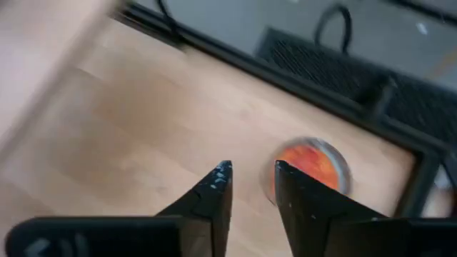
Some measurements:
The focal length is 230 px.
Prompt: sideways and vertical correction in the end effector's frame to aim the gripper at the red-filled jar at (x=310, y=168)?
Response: right: 67 millimetres, then down: 57 millimetres

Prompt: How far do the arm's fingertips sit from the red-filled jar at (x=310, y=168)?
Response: 133 millimetres

